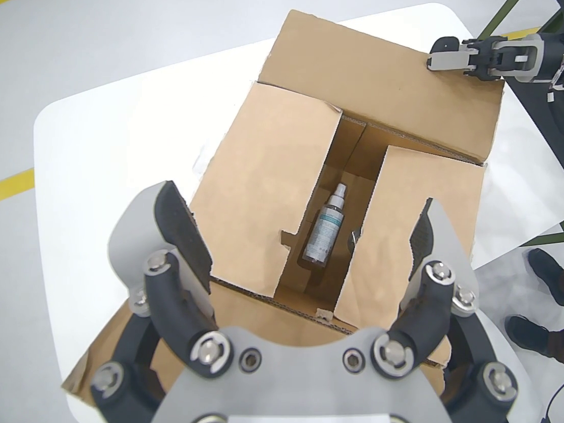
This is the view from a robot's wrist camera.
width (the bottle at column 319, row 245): 3.8 cm
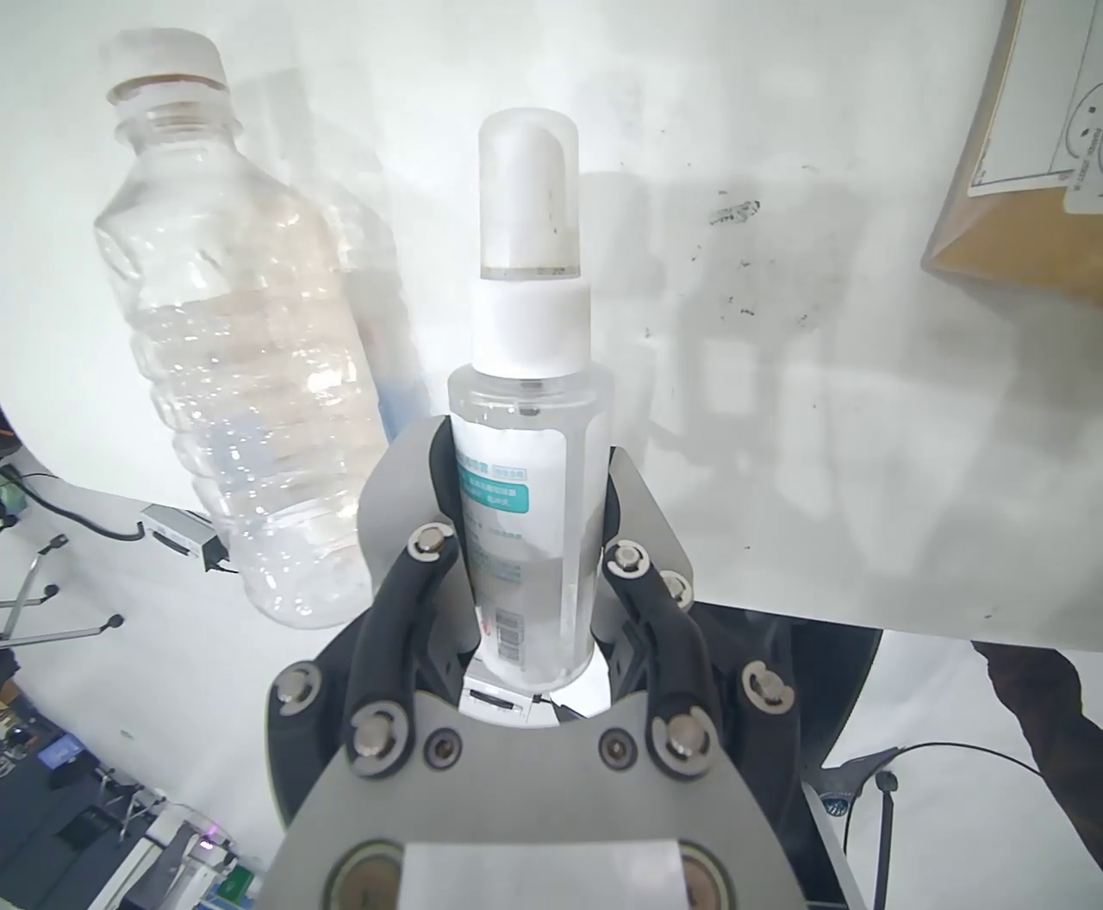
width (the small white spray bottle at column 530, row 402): 3.8 cm
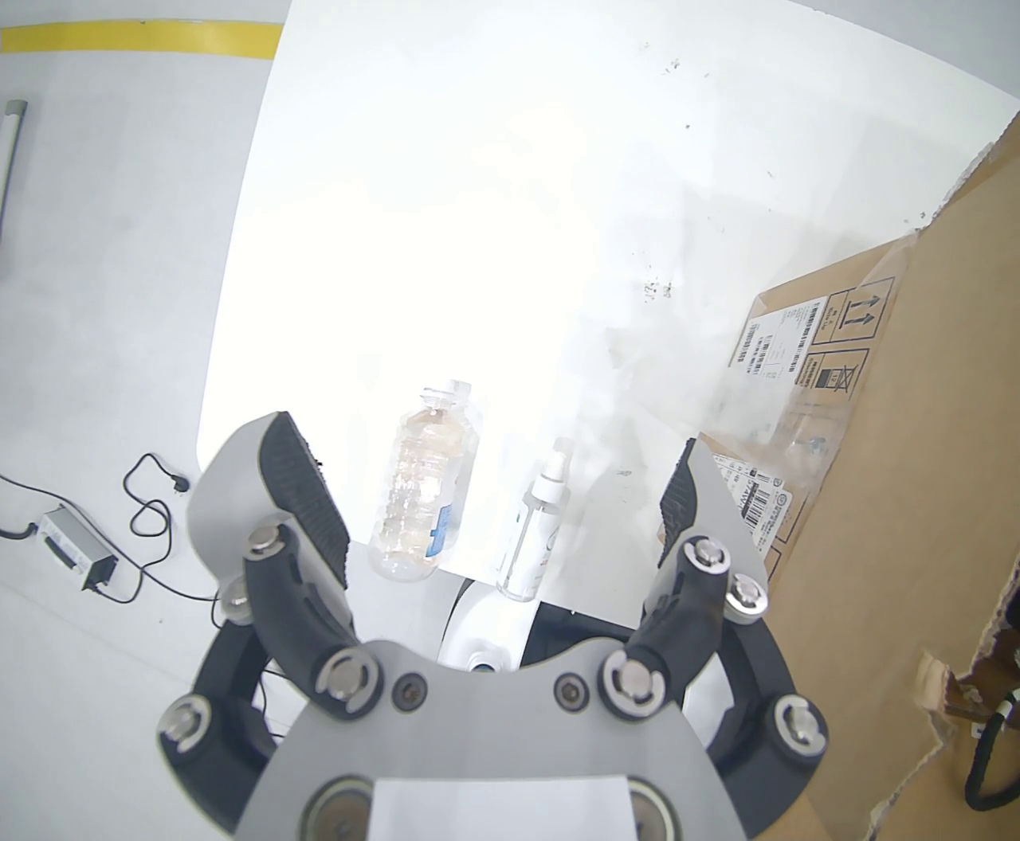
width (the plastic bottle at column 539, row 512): 3.8 cm
